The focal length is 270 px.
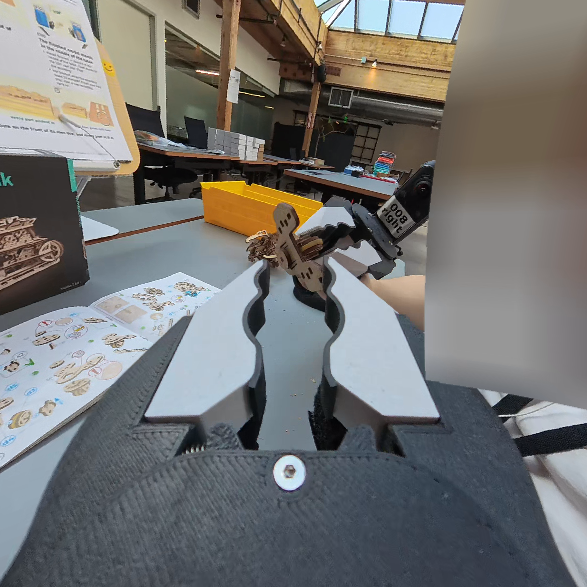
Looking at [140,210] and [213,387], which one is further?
[140,210]

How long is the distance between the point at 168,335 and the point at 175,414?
2.9cm

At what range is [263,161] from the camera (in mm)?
3814

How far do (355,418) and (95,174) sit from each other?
0.609 m

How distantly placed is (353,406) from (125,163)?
0.640 meters

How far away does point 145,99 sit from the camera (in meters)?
4.578

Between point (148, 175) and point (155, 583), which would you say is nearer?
point (155, 583)

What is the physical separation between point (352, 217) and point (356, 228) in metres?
0.012

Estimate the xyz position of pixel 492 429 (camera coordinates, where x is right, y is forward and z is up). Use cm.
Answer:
(4.5, 6.1, -3.0)

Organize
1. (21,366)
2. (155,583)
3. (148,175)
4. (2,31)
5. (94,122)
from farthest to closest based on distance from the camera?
(148,175)
(94,122)
(2,31)
(21,366)
(155,583)

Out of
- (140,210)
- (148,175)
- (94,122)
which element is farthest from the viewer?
(148,175)

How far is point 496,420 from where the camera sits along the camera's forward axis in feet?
0.205

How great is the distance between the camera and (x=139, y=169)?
2.411 metres

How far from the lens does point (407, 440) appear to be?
0.059 m

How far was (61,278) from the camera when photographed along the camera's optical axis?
36.1cm

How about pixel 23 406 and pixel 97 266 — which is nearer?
pixel 23 406

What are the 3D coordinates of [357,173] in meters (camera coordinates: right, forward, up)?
(0.756, 3.124, 1.419)

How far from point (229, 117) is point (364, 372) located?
5.487 metres

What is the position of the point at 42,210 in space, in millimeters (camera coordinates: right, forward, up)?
(-288, 312, 97)

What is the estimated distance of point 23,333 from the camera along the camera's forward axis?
28.7cm

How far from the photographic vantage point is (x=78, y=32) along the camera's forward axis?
44.3 cm

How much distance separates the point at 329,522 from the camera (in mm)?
45
